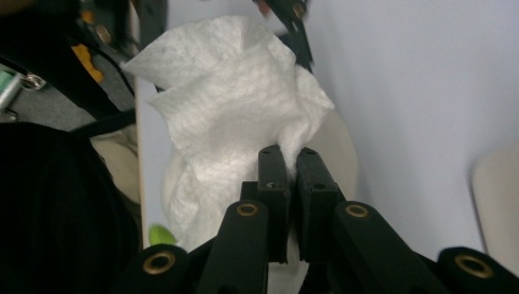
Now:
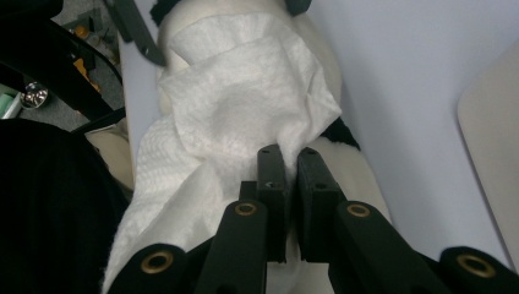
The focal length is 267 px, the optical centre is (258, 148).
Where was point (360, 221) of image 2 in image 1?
on the gripper
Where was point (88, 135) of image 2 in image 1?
[94, 141]
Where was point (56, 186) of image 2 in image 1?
[61, 199]
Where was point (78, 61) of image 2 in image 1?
[80, 47]
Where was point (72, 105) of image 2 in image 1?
[75, 101]
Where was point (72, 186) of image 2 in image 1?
[77, 200]
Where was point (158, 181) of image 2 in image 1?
hidden
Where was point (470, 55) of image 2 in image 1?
[490, 118]
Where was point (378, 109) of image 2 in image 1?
[394, 163]
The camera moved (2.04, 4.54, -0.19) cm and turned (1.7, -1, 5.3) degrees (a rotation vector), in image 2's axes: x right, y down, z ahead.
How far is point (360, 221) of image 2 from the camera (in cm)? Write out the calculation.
In image 1: it moves with the camera, so can't triangulate
Depth: about 6.6 cm
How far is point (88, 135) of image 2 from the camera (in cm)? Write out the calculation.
In image 1: (94, 141)
Lens distortion: small
Without the rotation = (94, 141) rotated by (-1.7, 1, -5.3) degrees = (101, 164)
Disparity in y = 164 - 135 = 29 px
Pixels from centre = 164 - 148 = 16 px
Depth = (focal length * move down - pixels from centre * move ahead) / disparity = (267 * 4.54 - 16 * (-0.19)) / 29 = (1212.18 - (-3.04)) / 29 = 1215.22 / 29 = 41.9 cm
